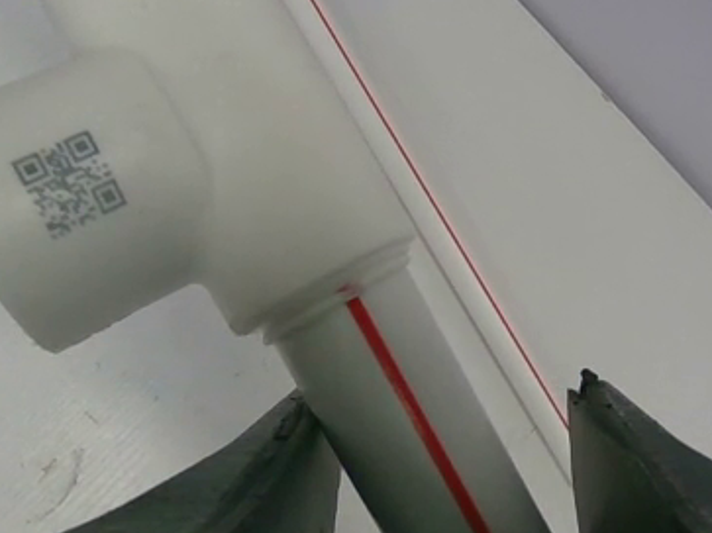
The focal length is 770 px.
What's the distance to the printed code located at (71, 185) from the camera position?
4.1 inches.
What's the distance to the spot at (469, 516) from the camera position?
4.6 inches.
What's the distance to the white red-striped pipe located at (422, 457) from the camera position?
4.6 inches.
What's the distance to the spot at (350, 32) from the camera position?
22.1 inches.
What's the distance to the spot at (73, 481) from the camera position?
18.1 inches.
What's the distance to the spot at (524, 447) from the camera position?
20.8 inches.
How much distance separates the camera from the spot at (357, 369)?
4.6 inches.
